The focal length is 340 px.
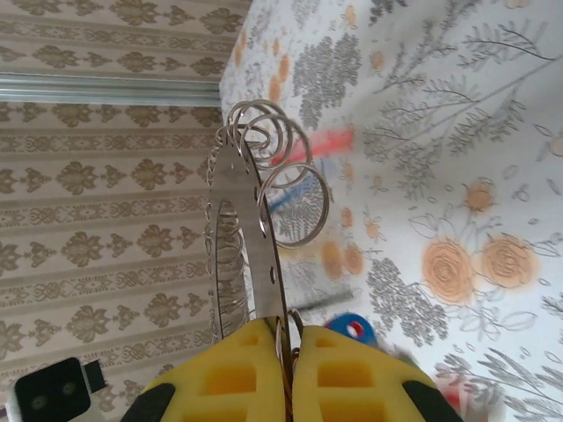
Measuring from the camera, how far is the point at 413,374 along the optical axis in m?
0.064

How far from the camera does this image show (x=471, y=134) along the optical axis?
0.196 meters

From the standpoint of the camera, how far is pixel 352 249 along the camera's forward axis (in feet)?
1.047

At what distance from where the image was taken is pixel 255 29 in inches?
19.51

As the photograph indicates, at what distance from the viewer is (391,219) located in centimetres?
26.6

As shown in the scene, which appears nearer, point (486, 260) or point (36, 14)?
point (486, 260)

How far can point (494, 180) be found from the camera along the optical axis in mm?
185

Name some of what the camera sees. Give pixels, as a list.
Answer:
- blue key tag (351, 331)

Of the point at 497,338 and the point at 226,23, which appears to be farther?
the point at 226,23

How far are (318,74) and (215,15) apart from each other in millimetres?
328

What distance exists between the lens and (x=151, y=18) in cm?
55.4

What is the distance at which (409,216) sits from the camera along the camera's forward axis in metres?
0.248

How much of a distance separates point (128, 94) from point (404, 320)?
2.307 ft

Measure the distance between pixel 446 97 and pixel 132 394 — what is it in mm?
720

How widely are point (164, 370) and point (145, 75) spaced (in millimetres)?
602

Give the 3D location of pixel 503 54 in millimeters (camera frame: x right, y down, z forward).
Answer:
(113, -81, 175)

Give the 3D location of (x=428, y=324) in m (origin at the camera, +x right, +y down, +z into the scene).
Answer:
(0.101, 0.080, 0.239)

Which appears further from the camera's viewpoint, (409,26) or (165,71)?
(165,71)
